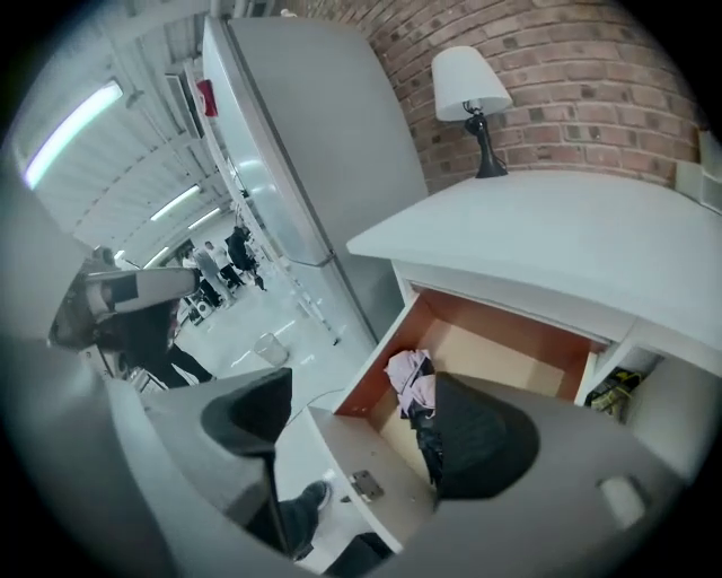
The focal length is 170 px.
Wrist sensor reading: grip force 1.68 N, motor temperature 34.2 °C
Which is closer to where the photo was taken from, the spot at pixel column 310, row 377 or the point located at column 415, row 391?

Going with the point located at column 415, row 391.

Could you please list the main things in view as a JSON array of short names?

["table lamp", "brick-patterned wall", "refrigerator", "white cabinet", "drawer", "cloth items", "ceiling lights", "people", "gripper jaws"]

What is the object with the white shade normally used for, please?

Lighting a room

Tell me how far into the scene the spot at pixel column 246, row 215 sits, measured from the camera. Use centimetres.

That's 69.3 centimeters.

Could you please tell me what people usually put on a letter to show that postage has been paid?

A postage stamp

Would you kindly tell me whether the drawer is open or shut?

The drawer is open.

How far from the camera would you say the spot at pixel column 234, row 180 is? Use centimetres.

Approximately 59.9 centimeters.

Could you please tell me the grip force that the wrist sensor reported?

1.68 N

